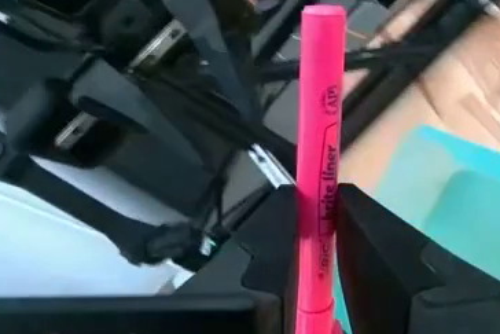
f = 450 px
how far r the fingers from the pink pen Roughly 0.044 m
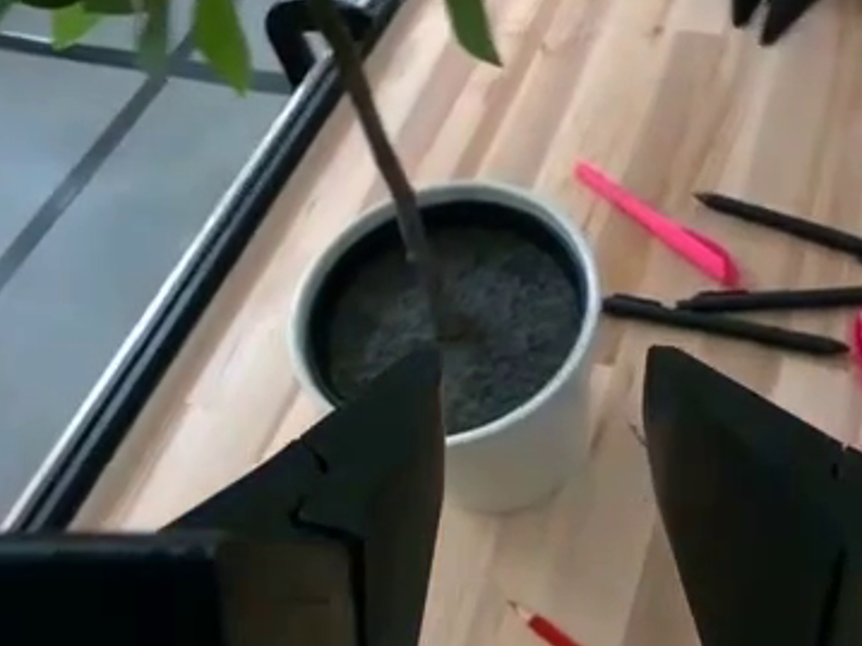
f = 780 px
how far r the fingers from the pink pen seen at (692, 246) Roughly 0.385 m
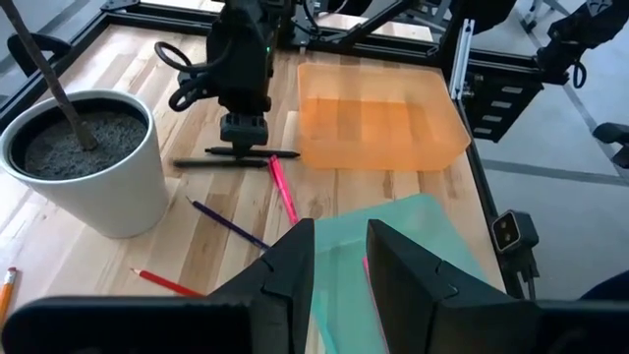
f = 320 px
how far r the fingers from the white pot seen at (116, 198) Roughly 0.302 m
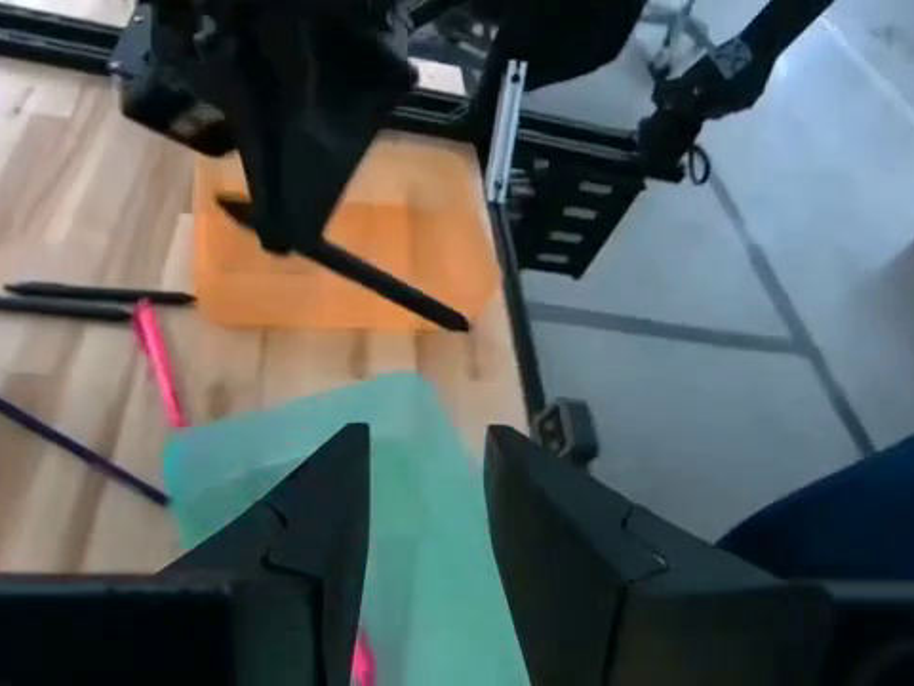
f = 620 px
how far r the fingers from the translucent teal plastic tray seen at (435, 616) Roughly 0.339 m
